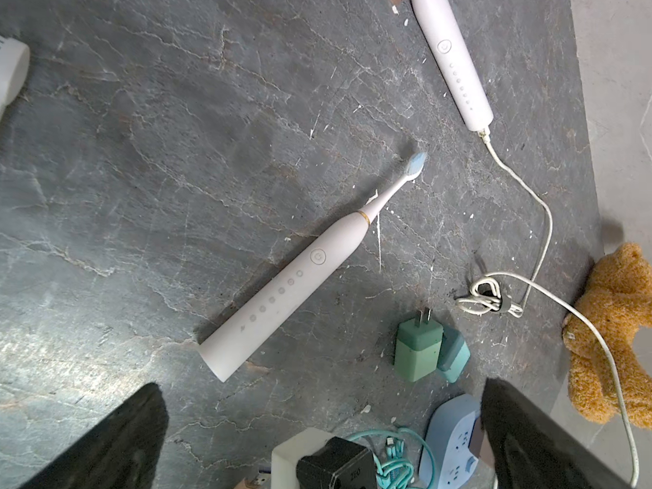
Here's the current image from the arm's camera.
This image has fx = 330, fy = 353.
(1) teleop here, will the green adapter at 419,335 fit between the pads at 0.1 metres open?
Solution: yep
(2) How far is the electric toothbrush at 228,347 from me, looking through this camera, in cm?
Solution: 18.8 centimetres
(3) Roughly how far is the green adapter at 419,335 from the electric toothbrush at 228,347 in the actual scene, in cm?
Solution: 18.4 centimetres
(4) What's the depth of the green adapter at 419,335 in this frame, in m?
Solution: 0.300 metres
